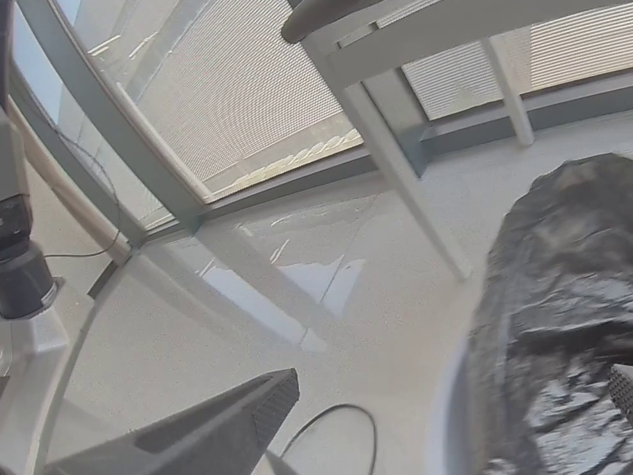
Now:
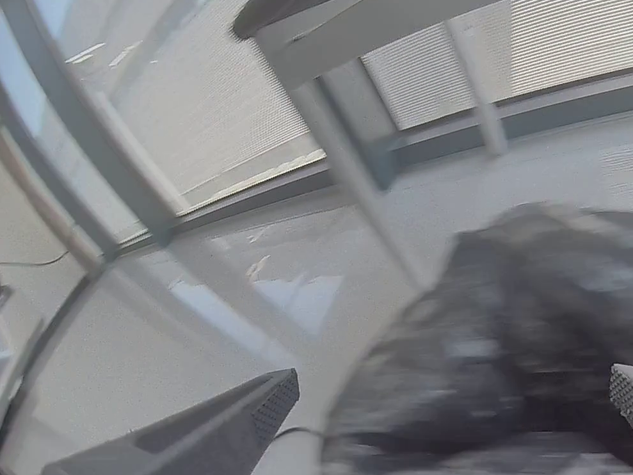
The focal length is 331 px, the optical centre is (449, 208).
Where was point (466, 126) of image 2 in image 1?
[495, 117]
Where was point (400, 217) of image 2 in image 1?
[435, 203]
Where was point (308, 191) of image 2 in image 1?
[340, 178]
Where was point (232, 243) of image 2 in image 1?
[257, 229]
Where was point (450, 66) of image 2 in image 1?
[477, 58]
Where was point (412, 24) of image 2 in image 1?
[462, 36]
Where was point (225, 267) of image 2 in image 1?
[255, 253]
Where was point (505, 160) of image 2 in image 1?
[534, 151]
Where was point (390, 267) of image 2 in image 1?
[422, 254]
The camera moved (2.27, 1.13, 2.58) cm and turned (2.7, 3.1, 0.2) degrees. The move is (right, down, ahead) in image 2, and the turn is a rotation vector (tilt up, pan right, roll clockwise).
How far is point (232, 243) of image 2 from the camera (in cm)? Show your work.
Same point in image 1: (257, 229)
Lens distortion: too large to triangulate
Depth by eye ≈ 98.2 cm
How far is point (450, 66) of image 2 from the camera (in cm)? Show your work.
Same point in image 1: (477, 58)
Lens distortion: too large to triangulate
Depth by eye ≈ 76.7 cm
